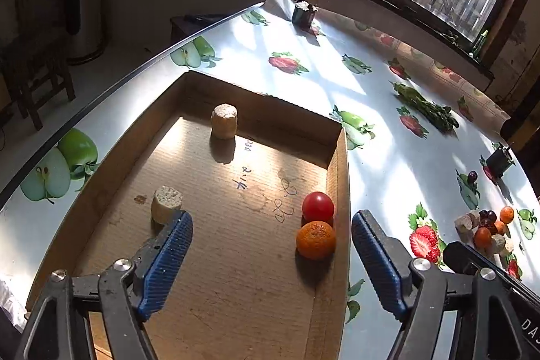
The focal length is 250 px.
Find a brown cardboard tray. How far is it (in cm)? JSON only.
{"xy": [339, 164], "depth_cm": 25.7}
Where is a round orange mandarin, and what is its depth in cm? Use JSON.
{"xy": [315, 240], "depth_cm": 18.8}
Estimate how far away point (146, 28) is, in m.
1.465
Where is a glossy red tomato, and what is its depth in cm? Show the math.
Pixel: (317, 205)
Endpoints: (301, 206), (334, 210)
Span in the image = √((334 − 301)² + (210 − 206)²) = 33 px
Physical span ≈ 3.0 cm
Distance = focal length × physical span / span in the image = 250 × 3.0 / 33 = 22.7 cm
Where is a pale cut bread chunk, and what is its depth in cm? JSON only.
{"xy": [167, 203], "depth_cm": 17.4}
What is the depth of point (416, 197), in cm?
29.2
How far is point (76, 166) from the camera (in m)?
0.182
